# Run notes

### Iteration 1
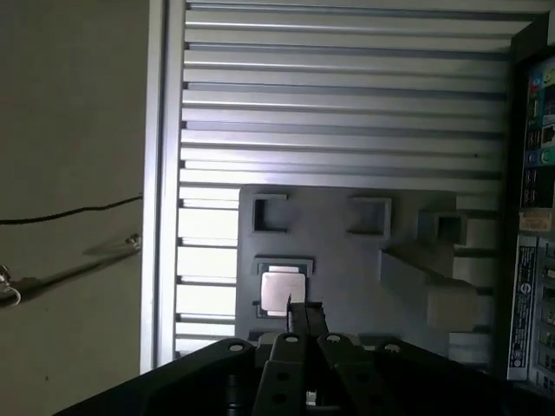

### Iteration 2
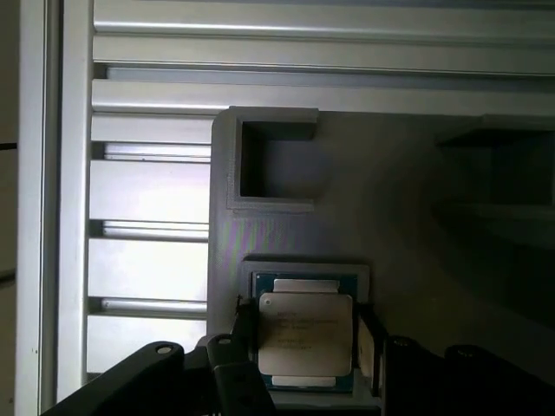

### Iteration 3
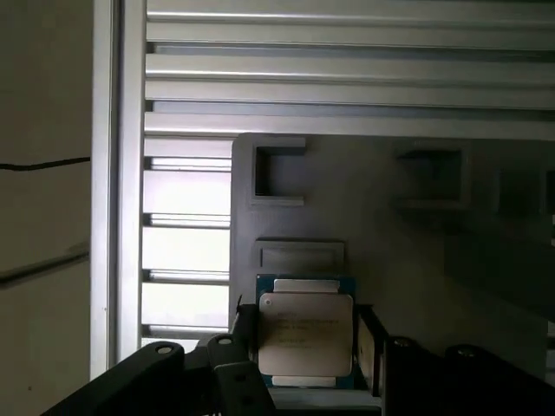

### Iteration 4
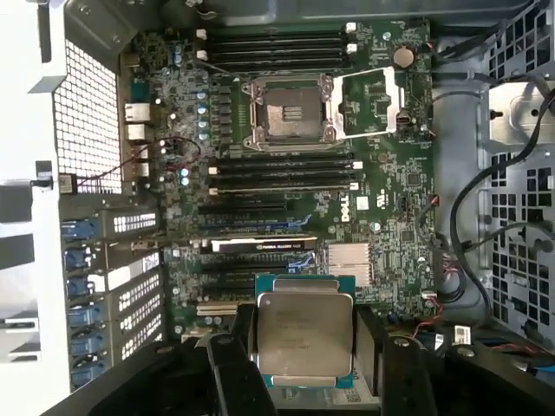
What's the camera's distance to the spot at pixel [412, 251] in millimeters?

approx. 358 mm

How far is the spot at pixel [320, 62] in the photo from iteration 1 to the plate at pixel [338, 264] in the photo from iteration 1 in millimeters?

approx. 204 mm

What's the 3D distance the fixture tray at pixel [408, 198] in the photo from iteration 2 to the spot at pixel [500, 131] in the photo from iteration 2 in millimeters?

approx. 47 mm

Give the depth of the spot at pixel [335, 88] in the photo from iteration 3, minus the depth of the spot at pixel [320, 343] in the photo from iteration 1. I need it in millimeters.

119 mm

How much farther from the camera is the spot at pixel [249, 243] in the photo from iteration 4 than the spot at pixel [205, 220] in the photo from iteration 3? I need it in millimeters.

47 mm

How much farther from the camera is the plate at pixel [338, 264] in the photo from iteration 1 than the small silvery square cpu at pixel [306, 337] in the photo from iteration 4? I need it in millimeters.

189 mm

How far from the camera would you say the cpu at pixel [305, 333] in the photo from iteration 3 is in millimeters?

approx. 153 mm

